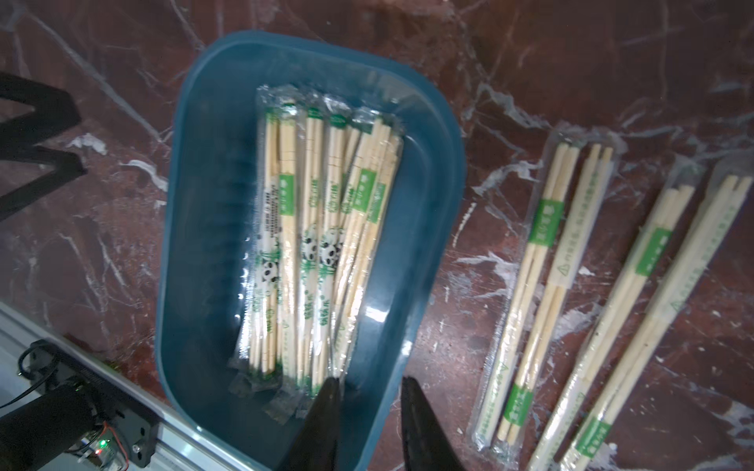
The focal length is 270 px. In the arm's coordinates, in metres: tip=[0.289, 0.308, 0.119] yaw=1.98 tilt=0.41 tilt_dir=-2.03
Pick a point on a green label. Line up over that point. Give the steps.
Green label: at (658, 241)
Spot straight below the gripper: (408, 289)
Offset right in the image ≈ 0.140 m
Offset up in the image ≈ 0.041 m
Image right, in the arm's axes = (cos(yaw), sin(yaw)) = (cos(1.98), sin(1.98)) = (-0.398, 0.917)
Image up, in the arm's axes = (-sin(yaw), cos(yaw)) = (-0.917, -0.398)
Move = offset right × image right + offset up × image up = 0.140 × (-0.398, 0.917) + 0.041 × (-0.917, -0.398) = (-0.093, 0.112) m
New position = tip + move = (0.289, 0.308) + (-0.093, 0.112) = (0.196, 0.420) m
Length of the move = √((-0.093)² + 0.112²) = 0.146 m
Lined up before the move (within 0.02 m)? 0.146 ≥ 0.02, so no
